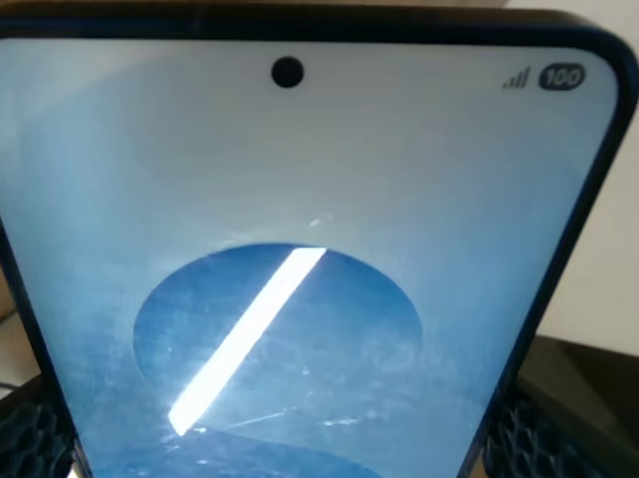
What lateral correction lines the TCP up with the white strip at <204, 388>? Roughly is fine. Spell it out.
Left one centimetre.

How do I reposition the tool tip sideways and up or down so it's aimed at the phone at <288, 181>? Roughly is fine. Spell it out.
Right zero centimetres; up five centimetres.

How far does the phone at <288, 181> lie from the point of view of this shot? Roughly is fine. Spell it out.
Six centimetres.

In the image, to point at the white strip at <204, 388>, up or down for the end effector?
Up.

